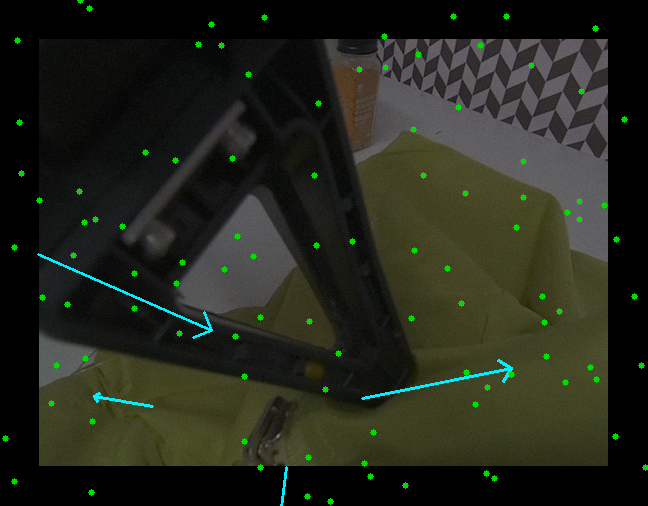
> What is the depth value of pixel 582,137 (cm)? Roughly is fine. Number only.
49
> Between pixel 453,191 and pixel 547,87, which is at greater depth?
pixel 547,87
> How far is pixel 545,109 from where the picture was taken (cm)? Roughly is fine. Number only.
52
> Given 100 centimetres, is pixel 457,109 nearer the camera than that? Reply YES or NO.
YES
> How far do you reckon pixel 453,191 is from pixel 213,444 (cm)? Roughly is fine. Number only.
23
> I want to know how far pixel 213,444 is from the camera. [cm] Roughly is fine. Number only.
16
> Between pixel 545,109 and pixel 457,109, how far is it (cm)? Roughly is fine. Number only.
12
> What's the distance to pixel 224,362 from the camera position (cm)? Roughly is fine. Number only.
7
